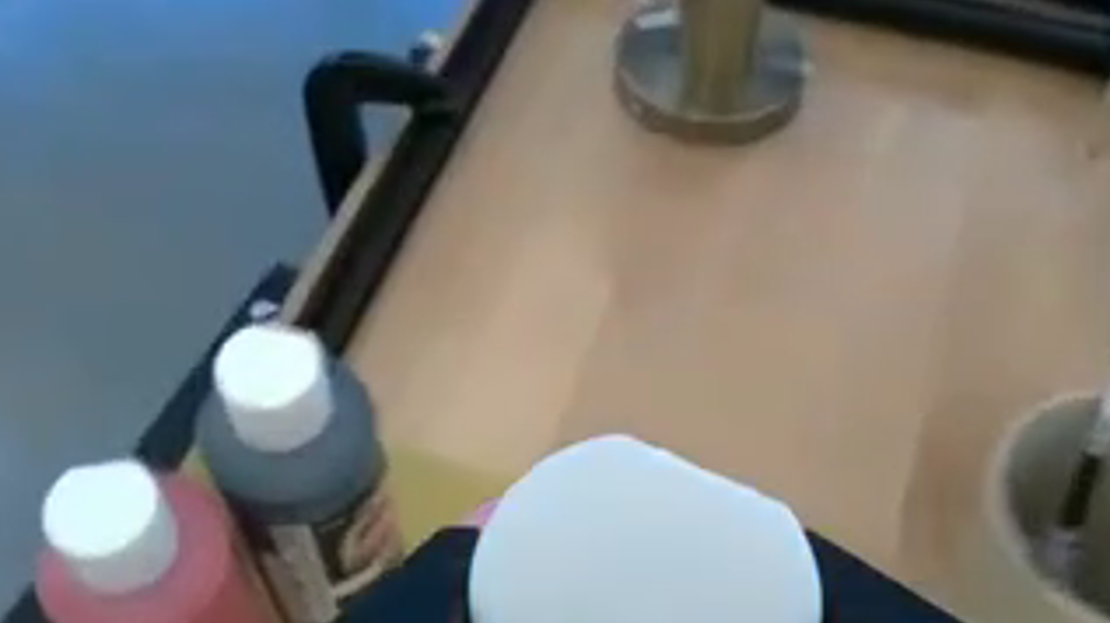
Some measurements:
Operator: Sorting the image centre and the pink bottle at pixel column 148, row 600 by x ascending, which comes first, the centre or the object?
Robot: The object
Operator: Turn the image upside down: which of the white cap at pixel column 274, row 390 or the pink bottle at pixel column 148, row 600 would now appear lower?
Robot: The white cap
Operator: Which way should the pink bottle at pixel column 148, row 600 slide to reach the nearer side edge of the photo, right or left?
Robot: Left
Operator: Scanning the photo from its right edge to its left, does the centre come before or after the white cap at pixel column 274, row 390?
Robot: Before
